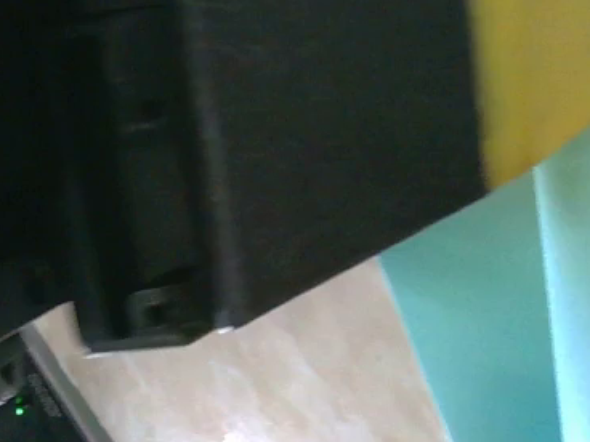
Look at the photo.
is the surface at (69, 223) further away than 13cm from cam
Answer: No.
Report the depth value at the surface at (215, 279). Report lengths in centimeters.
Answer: Roughly 7.5cm.
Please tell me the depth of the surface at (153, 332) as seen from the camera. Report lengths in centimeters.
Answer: Roughly 8.1cm.
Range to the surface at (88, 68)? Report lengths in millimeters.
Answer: Roughly 76mm.
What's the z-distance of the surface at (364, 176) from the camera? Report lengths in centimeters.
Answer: Roughly 7.0cm.
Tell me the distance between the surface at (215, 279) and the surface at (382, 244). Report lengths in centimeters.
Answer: Roughly 2.0cm.
